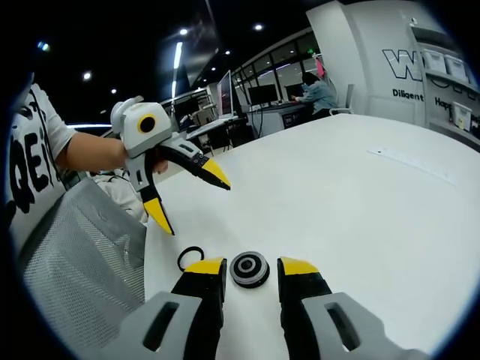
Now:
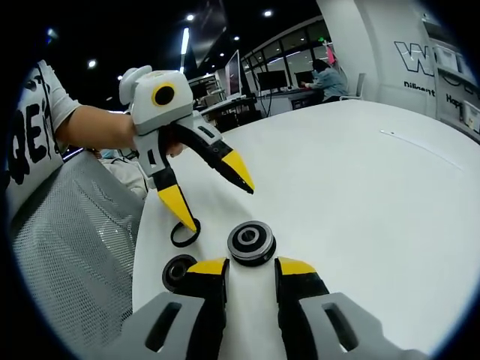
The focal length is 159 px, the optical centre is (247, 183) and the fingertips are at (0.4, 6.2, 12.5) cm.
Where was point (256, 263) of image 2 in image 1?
[255, 285]
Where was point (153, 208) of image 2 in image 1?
[153, 231]
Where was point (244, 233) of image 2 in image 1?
[243, 262]
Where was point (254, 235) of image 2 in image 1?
[251, 264]
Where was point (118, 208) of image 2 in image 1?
[121, 233]
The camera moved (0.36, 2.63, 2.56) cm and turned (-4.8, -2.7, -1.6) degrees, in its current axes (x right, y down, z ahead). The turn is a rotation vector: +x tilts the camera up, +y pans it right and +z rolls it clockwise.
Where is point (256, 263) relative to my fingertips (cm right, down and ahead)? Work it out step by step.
In image 1: (255, 285)
Lens distortion: too large to triangulate
Depth by eye ≈ 12.2 cm
Right of the camera ≈ 0.8 cm
Down from the camera ≈ 6.7 cm
Offset = (right, down, depth) − fingertips = (0.8, 6.7, 12.2) − (0.4, 6.2, 12.5) = (0.4, 0.5, -0.3) cm
Between the fingers? yes
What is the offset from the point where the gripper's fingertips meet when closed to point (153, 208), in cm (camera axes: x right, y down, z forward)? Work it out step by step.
In image 1: (153, 231)
Lens distortion: too large to triangulate
Depth by eye ≈ 25.6 cm
Right of the camera ≈ -17.6 cm
Down from the camera ≈ 4.5 cm
Offset = (right, down, depth) − fingertips = (-17.6, 4.5, 25.6) − (0.4, 6.2, 12.5) = (-18.0, -1.7, 13.1) cm
Between the fingers? no
